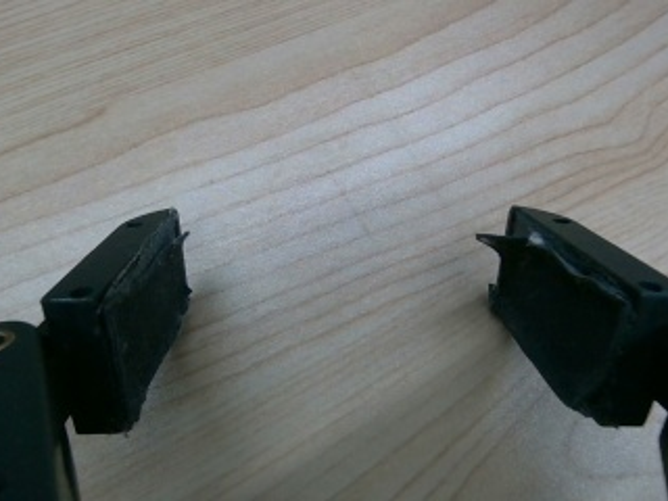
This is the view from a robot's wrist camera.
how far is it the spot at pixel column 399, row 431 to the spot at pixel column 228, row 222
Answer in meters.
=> 0.062 m
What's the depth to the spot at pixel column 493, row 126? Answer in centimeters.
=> 12.7 cm
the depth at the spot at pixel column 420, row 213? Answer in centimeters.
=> 11.5 cm
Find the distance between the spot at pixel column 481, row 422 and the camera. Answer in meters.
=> 0.096 m
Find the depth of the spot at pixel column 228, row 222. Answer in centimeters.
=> 11.2 cm
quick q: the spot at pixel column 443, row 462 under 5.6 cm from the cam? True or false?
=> false
